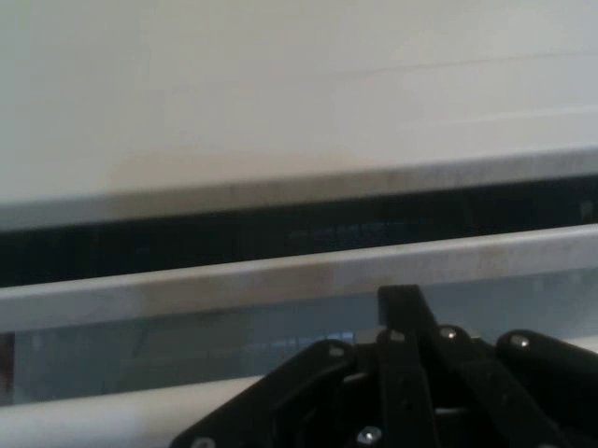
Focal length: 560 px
Less than 20 inches between the lens and the point at (129, 138)? (yes/no)
=> yes
From where this photo was taken, how far away is the point at (327, 101)? No need to be exact. Don't use digits.
=> eight inches
Give the depth of the point at (346, 50) relative to the camera. No need to be exact. Don't use digits.
=> nine inches
Tell me the distance from the viewpoint to the point at (381, 80). No need to be exact. Don't use digits.
=> nine inches
What's the distance to the point at (143, 123) from the camera position? No need to be exact. Don't use digits.
=> eight inches
Give the depth of the point at (295, 131) relative to the camera. No need to be exact. Don't use digits.
=> eight inches
Need depth of the point at (106, 116) from the camera. No need to be exact. Don't use digits.
=> eight inches
